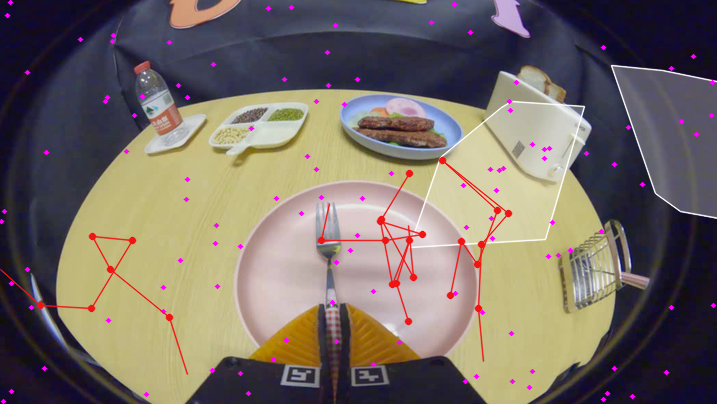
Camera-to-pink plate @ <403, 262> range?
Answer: 192 millimetres
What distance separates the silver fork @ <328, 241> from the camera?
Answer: 191 millimetres
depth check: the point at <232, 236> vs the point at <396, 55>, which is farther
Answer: The point at <396, 55>
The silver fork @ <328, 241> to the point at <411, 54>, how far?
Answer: 610 millimetres
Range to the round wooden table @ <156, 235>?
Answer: 187 millimetres
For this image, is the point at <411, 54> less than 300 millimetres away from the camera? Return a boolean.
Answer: False
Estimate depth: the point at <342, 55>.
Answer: 473 millimetres
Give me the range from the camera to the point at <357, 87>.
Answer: 554 millimetres
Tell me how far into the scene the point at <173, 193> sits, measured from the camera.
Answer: 235 millimetres
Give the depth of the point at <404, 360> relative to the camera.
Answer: 71 millimetres
